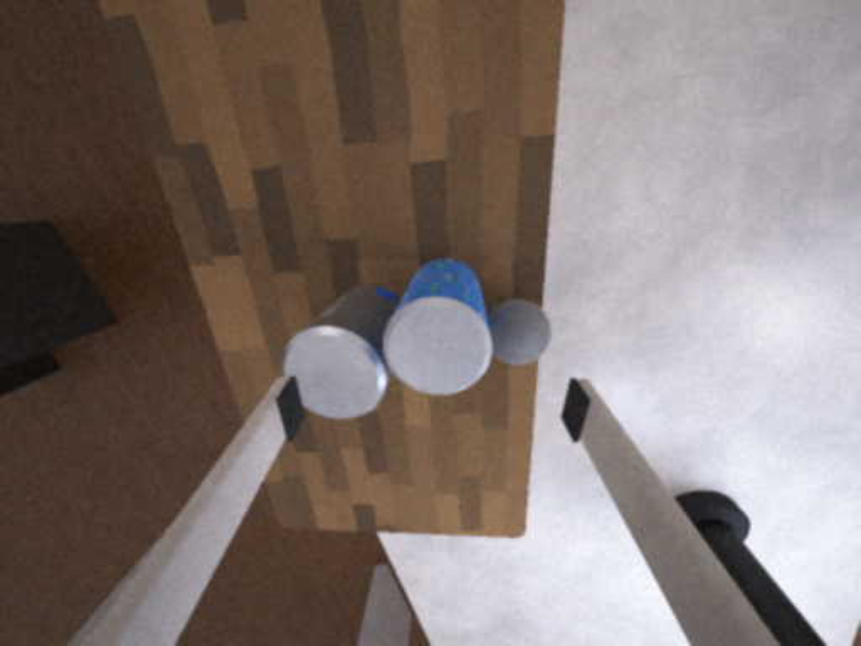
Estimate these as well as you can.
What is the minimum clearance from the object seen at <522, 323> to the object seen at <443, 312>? 0.008 metres
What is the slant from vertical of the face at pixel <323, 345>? 90°
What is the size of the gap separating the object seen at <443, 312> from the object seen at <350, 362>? 0.008 metres
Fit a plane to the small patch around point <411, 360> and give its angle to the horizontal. 0°
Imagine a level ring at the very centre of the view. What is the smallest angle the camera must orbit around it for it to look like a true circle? 23°
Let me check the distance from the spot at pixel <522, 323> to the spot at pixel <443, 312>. 0.099 metres
